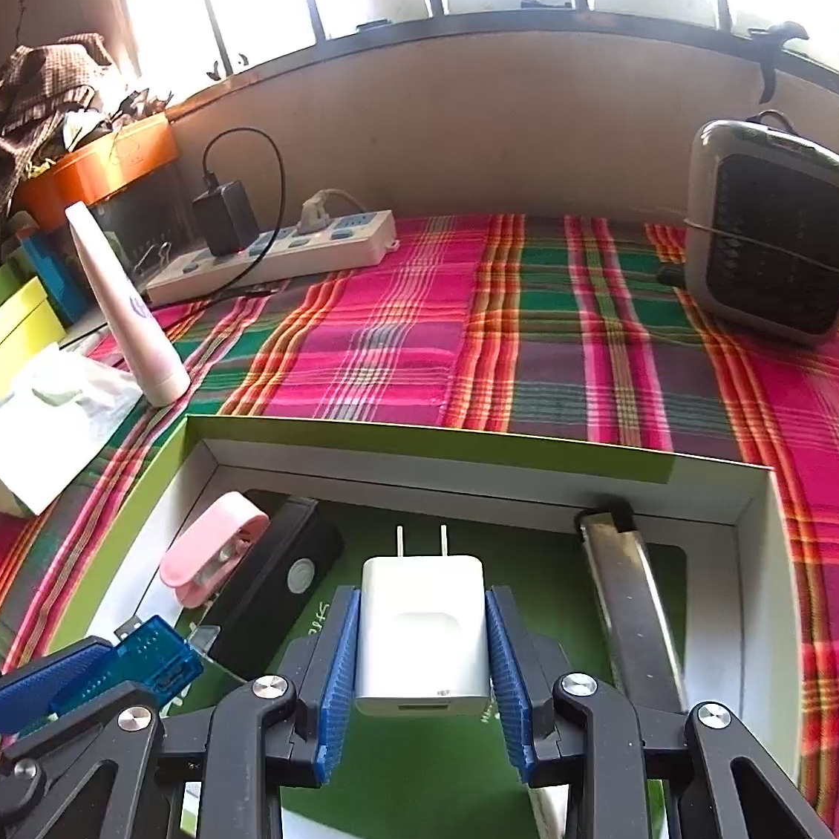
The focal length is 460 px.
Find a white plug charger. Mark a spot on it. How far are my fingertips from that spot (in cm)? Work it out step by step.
Where the fingertips would meet: pixel (422, 610), depth ≈ 12.9 cm
White plug charger: pixel (423, 629), depth ≈ 10.7 cm
Forward = object depth − fingertip depth = 10.7 − 12.9 = -2.2 cm
Right of the fingertips ≈ 0.0 cm
Down from the fingertips ≈ -0.2 cm
Distance = √(forward² + right² + down²) = √((-2.2)² + 0.0² + (-0.2)²) = 2.2 cm
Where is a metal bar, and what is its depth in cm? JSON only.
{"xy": [629, 610], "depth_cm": 12.8}
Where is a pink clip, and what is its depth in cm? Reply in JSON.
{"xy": [214, 551], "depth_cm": 15.5}
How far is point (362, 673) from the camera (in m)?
0.102
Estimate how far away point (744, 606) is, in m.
0.126
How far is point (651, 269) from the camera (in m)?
0.285
